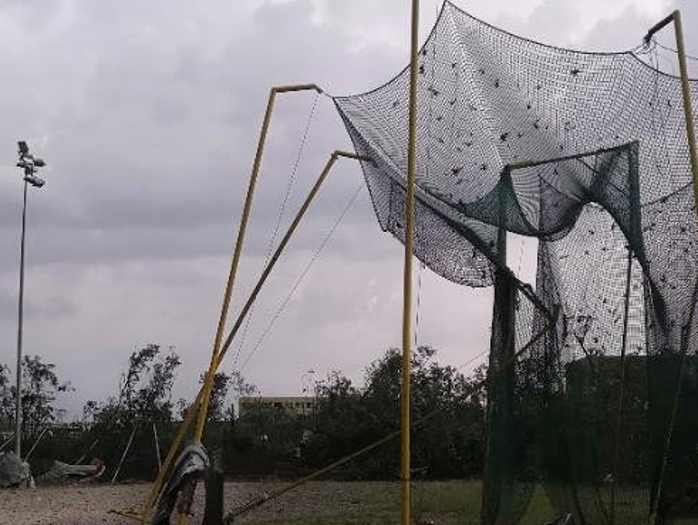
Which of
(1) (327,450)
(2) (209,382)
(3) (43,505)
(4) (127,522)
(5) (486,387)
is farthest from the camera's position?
(1) (327,450)

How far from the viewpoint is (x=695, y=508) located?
606 inches

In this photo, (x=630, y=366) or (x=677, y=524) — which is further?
(x=677, y=524)

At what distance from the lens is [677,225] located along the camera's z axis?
1131 centimetres

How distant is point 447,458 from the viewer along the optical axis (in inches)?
1116

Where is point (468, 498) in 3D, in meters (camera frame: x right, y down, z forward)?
(2.24, 4.45, 19.37)

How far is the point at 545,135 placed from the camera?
11215 millimetres

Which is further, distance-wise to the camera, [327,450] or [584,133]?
[327,450]

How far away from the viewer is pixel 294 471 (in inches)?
1142

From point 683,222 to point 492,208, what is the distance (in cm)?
198

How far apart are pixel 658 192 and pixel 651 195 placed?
0.24 feet

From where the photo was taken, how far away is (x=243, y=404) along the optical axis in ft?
135

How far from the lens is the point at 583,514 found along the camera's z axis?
40.2ft

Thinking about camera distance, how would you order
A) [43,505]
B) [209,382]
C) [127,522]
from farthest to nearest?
[43,505] → [127,522] → [209,382]

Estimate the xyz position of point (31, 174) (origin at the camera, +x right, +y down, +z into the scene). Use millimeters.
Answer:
(-8648, -2415, 27791)

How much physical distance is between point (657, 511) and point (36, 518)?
932 centimetres

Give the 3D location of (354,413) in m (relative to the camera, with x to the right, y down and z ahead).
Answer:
(0.16, 4.40, 29.94)

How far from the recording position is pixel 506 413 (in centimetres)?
1225

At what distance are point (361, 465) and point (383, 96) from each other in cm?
1990

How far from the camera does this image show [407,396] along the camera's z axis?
784 centimetres

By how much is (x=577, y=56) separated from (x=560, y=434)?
4326mm

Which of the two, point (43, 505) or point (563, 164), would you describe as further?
point (43, 505)

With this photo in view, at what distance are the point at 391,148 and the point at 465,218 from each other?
1599 mm
